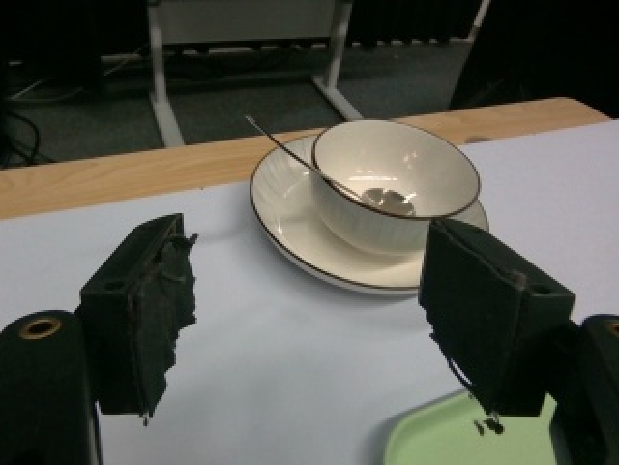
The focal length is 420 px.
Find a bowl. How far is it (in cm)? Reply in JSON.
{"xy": [382, 154], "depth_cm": 32.7}
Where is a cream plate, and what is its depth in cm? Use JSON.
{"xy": [351, 268], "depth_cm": 29.9}
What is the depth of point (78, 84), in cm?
163.4
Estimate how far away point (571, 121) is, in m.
0.56
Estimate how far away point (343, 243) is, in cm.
31.9
